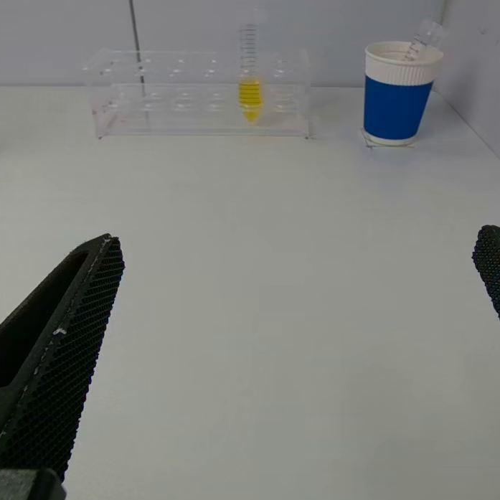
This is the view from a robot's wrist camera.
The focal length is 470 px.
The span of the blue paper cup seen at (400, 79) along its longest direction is 11 centimetres.
